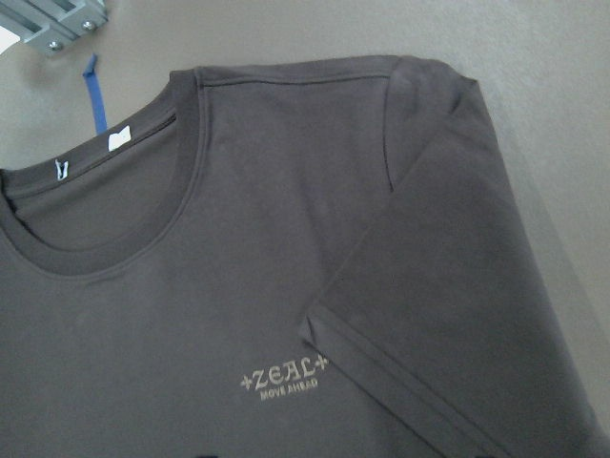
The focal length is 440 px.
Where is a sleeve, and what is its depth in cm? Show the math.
Location: (435, 315)
Edges: (298, 333), (530, 248)
Size in the image = sqrt((530 - 298)**2 + (333 - 248)**2) = 247 px
True size ~ 12.7 cm
Depth = focal length * true size / size in the image = 440 * 12.7 / 247 = 22.6 cm
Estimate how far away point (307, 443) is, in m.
0.238
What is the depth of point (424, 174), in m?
0.234
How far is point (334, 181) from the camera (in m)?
0.255
